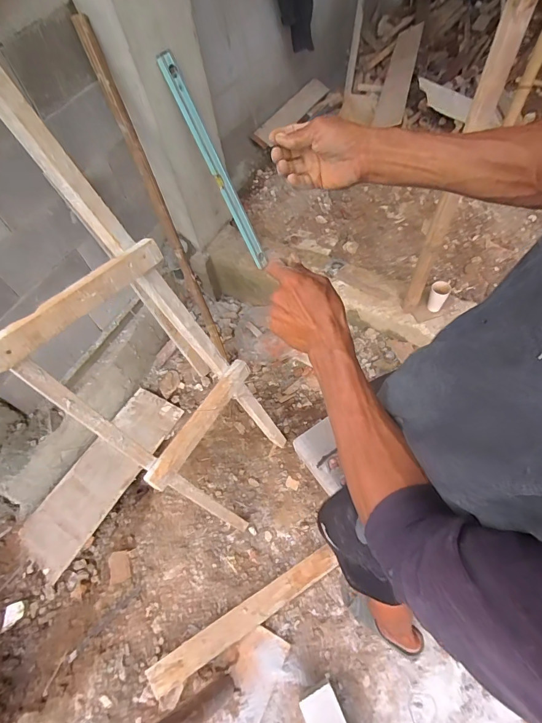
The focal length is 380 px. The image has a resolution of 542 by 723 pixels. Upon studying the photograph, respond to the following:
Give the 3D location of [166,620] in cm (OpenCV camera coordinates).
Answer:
(-33.9, 84.1, 123.8)

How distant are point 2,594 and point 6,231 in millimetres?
1463

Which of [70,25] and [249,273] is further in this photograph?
[249,273]

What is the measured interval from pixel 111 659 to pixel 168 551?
1.110ft

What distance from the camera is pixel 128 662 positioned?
119.8cm

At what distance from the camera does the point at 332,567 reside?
1.265 meters

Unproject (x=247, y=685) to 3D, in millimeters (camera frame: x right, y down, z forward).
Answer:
(-67, 946, 1112)

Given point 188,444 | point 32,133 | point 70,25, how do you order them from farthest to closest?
point 70,25
point 188,444
point 32,133

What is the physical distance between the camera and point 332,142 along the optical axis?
46.0 centimetres

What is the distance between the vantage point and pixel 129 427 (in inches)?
73.99

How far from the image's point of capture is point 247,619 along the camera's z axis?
1.192 metres

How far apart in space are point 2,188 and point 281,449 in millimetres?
1382

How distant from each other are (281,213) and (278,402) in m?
1.125

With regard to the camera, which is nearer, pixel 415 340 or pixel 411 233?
pixel 415 340

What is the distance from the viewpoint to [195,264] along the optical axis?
80.88 inches

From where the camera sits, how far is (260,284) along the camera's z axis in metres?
2.152

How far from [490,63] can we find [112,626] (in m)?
1.948

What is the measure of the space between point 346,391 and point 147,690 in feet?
4.209

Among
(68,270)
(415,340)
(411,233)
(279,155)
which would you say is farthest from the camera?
(411,233)

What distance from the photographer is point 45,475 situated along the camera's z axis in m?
1.749

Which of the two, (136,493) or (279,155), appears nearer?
(279,155)

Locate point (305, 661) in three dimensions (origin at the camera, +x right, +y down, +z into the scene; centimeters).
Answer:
(10.1, 89.0, 113.0)

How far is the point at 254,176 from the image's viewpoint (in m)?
2.375
